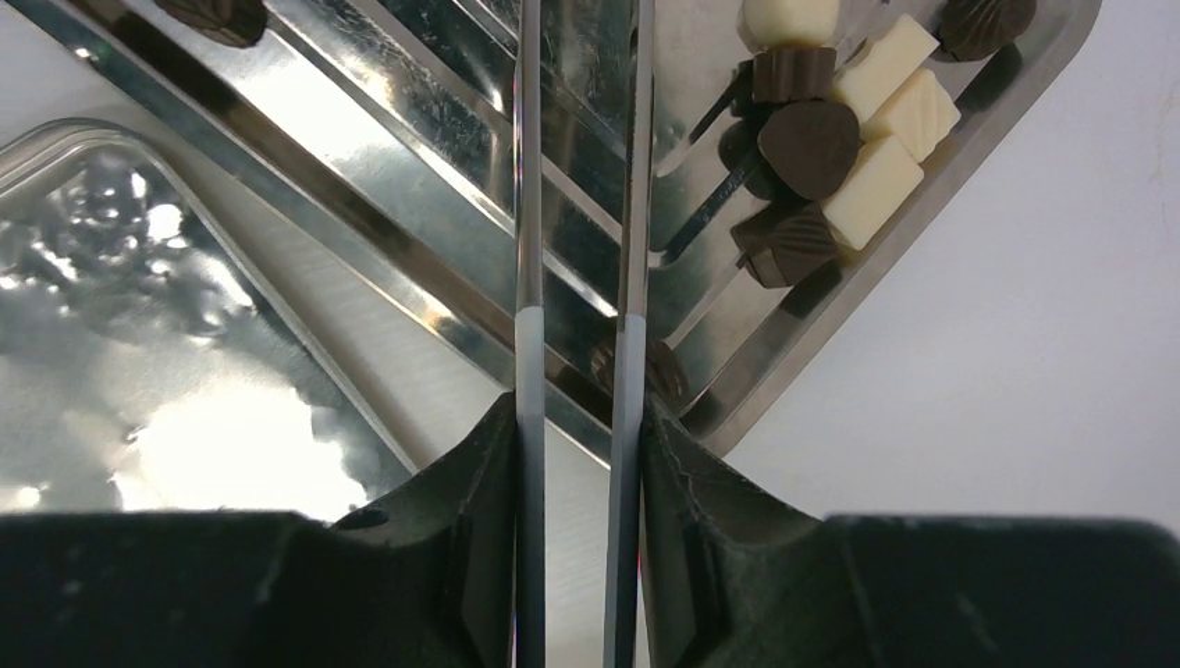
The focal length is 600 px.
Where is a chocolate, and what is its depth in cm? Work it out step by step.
Location: (973, 38)
Opposite edges: (939, 30), (1024, 30)
Size in the image = 1024 - 939 = 85 px
Physical size: about 2.8 cm
Distance = focal length * physical size / size in the image = 600 * 2.8 / 85 = 19.8 cm
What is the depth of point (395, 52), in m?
0.183
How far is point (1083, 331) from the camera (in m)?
0.259
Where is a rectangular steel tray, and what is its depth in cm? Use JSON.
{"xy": [358, 107], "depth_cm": 18.4}
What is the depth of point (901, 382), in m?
0.246
